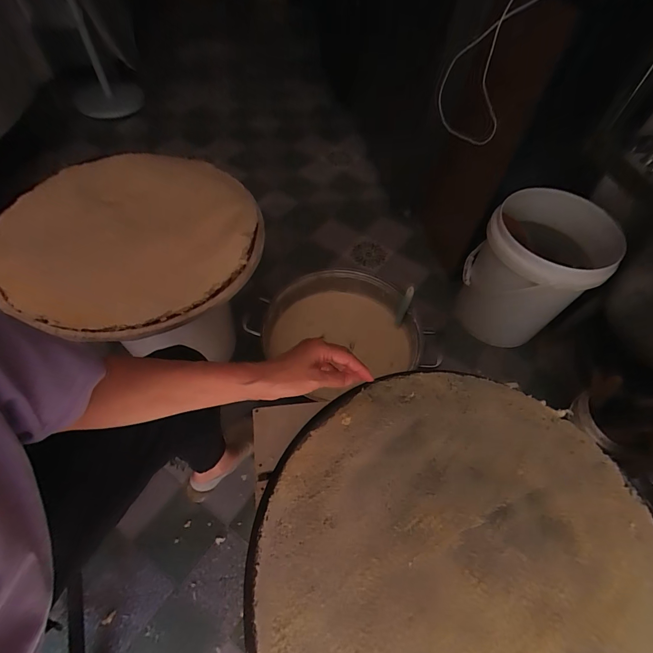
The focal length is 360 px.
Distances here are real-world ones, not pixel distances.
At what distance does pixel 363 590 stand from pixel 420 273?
1.034m

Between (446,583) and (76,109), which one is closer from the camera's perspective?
(446,583)

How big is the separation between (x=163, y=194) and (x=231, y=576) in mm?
812

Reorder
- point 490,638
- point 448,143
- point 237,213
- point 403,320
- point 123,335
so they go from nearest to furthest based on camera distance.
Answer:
point 490,638
point 123,335
point 237,213
point 403,320
point 448,143

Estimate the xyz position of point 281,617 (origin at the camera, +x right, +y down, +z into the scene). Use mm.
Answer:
(-47, 300, 353)

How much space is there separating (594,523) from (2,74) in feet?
5.303

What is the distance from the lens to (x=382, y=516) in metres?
0.407

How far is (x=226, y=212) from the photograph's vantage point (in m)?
0.734

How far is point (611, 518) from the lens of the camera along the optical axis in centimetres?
41.7

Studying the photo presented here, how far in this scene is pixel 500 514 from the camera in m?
0.412

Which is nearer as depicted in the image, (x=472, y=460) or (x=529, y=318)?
(x=472, y=460)

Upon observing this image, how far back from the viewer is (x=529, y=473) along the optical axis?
17.45 inches

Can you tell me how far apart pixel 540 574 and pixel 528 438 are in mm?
156

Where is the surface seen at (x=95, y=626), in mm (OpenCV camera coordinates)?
(-442, 574, 655)

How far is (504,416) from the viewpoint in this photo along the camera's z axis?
490mm

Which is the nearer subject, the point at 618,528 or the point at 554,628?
the point at 554,628

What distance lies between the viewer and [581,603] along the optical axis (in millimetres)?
368

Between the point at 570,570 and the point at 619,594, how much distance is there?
5.3 cm

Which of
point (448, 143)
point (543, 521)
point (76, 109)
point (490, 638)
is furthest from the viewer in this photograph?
point (76, 109)

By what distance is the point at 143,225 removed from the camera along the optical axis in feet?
2.424

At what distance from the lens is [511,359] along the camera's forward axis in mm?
1063

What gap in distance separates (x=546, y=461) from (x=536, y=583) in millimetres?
141

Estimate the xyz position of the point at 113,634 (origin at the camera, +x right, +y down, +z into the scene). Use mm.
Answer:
(-406, 588, 651)
